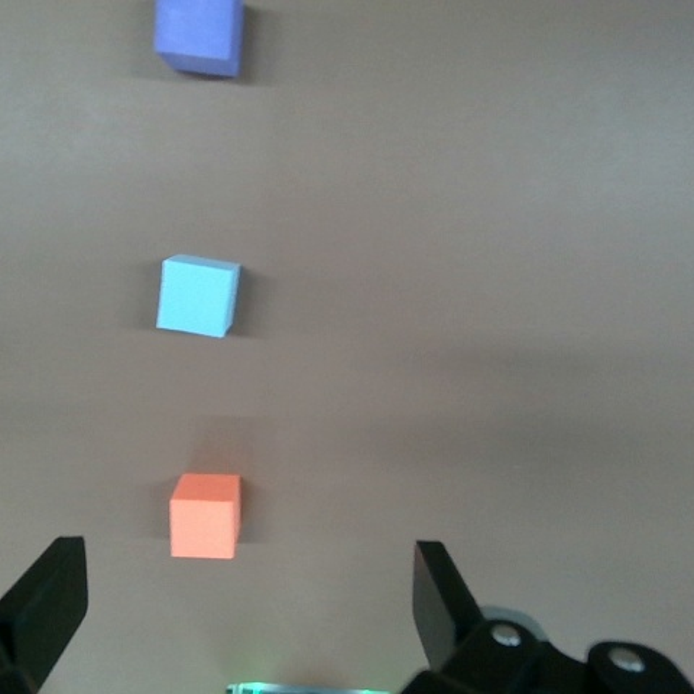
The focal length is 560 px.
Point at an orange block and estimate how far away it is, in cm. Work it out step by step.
Pixel: (206, 515)
Opposite edges: (205, 473), (205, 558)
Apparent size = 558 - 473 = 85 px
True size ≈ 8.5 cm
Depth = focal length × true size / apparent size = 560 × 8.5 / 85 = 56.0 cm
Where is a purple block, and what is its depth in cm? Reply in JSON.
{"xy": [198, 35], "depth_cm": 43.9}
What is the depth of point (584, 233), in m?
0.530
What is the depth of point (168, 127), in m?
0.512
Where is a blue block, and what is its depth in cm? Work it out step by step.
Pixel: (198, 295)
Opposite edges: (159, 290), (235, 301)
Apparent size = √((235 - 159)² + (301 - 290)²) = 77 px
True size ≈ 6.6 cm
Depth = focal length × true size / apparent size = 560 × 6.6 / 77 = 48.0 cm
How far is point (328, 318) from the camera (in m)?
0.553
